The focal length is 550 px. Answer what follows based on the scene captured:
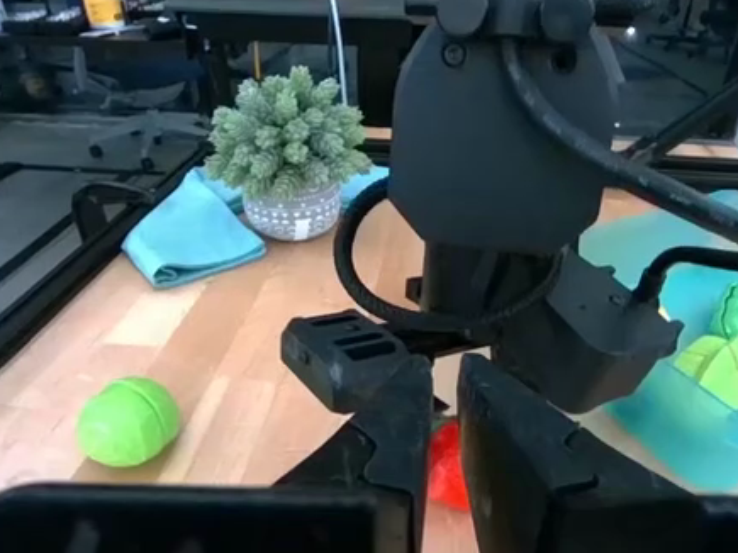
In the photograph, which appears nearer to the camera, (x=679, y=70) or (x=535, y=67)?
(x=535, y=67)

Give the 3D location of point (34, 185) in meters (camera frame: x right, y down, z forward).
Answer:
(-1.586, -0.431, 2.653)

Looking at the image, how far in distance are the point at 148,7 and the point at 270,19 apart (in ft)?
4.466

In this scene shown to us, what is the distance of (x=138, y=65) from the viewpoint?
2.732 meters

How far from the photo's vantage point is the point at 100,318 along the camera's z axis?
427mm

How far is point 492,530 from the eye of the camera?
0.253ft

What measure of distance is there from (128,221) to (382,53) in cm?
54.7

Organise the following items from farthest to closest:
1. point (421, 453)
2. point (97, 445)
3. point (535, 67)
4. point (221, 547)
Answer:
1. point (97, 445)
2. point (535, 67)
3. point (421, 453)
4. point (221, 547)

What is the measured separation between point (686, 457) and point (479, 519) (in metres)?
0.270

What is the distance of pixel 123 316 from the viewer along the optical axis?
1.409 ft

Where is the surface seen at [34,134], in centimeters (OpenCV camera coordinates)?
(-194.2, -82.4, 325.0)

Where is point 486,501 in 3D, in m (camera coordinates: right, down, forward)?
(0.017, 0.033, 0.080)

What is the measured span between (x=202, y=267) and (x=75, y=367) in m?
0.131

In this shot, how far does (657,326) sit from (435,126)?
116mm

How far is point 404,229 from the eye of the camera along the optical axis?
0.550 m

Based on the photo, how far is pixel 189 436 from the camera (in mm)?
330

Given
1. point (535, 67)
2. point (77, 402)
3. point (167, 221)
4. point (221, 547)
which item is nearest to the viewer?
point (221, 547)

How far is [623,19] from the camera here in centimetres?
17.8

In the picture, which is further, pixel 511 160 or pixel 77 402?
pixel 77 402

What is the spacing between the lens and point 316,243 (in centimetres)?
52.6

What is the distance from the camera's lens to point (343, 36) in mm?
903

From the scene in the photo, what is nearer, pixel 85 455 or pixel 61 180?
pixel 85 455

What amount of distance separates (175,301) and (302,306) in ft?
0.339
